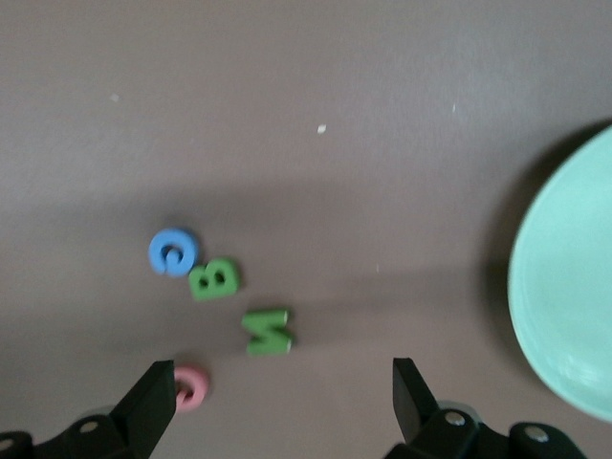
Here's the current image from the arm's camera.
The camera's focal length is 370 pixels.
[INFO] end effector lateral offset to the mint green plate @ (559, 279): Right: 7 in
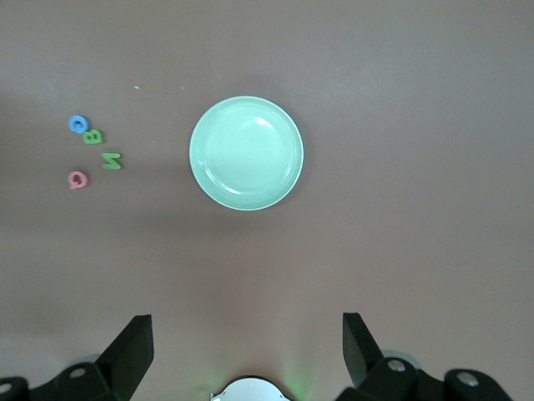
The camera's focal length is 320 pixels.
[INFO] end effector lateral offset to the mint green plate @ (245, 148): Left: 1 in
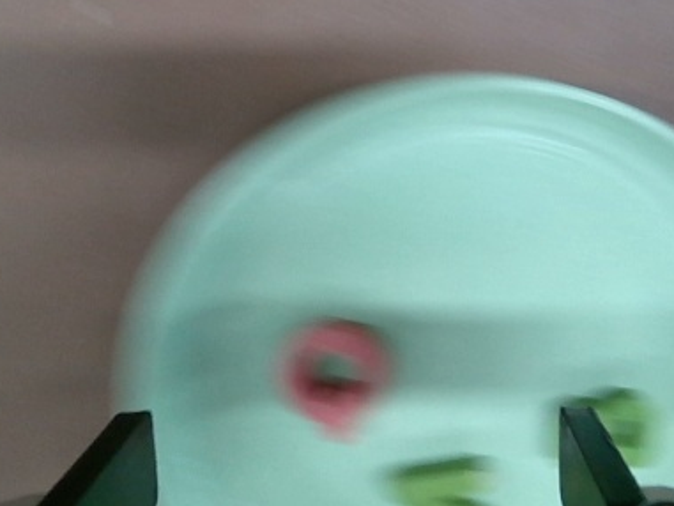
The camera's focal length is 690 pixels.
[INFO] end effector lateral offset to the green plate @ (533, 248): Right: 2 in
